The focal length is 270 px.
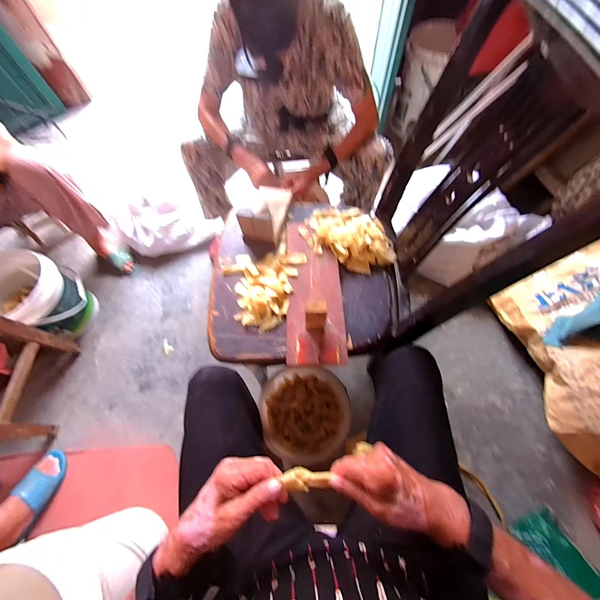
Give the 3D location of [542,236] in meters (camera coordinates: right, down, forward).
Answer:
(0.239, -0.063, 0.267)

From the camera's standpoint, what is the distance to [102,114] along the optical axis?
64.06 inches

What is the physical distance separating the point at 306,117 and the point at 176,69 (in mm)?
1850

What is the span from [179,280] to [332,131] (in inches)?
31.05

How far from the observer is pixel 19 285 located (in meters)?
0.926

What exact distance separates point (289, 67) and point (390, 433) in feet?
2.988

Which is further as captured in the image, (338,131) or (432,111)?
(338,131)

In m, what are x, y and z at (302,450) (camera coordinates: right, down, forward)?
(0.007, 0.404, 0.724)

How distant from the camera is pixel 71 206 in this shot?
909 mm

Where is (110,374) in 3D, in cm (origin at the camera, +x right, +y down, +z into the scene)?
(-65.8, 25.7, 93.8)

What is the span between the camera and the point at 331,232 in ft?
2.027

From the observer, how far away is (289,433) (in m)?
0.735

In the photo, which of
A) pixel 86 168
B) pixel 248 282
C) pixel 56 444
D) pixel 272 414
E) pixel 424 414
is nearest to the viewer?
pixel 424 414

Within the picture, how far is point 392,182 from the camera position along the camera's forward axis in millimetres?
588

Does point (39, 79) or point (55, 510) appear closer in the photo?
point (55, 510)

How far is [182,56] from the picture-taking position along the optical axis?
204.4 cm

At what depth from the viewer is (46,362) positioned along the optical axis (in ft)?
3.057

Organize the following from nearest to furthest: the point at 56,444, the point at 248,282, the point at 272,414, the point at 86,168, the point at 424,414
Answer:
the point at 424,414, the point at 248,282, the point at 272,414, the point at 56,444, the point at 86,168

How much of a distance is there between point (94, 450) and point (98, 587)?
0.459 m

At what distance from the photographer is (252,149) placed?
92.1 centimetres

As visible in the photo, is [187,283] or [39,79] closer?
[187,283]

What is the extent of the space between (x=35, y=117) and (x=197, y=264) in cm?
80.5

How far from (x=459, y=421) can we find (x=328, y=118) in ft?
3.484
